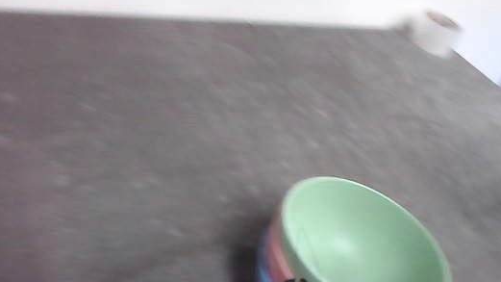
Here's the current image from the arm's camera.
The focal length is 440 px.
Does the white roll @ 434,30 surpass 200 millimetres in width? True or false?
False

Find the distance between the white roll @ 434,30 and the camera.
About 1026 millimetres

